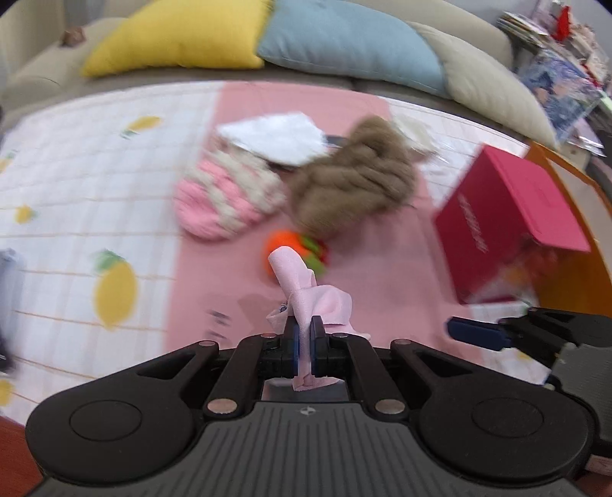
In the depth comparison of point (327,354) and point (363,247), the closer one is point (327,354).
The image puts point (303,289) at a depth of 14.3cm.
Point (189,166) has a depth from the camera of 30.5cm.
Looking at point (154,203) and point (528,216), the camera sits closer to point (528,216).
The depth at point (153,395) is 5.8cm.
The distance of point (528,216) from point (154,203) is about 35.3cm.
